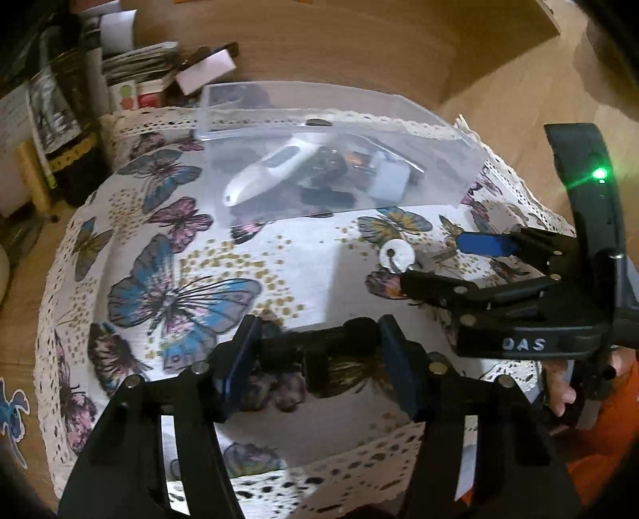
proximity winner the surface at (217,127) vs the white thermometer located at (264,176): The white thermometer located at (264,176)
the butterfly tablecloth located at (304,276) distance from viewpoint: 6 in
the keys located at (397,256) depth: 7 in
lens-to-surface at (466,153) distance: 7 in
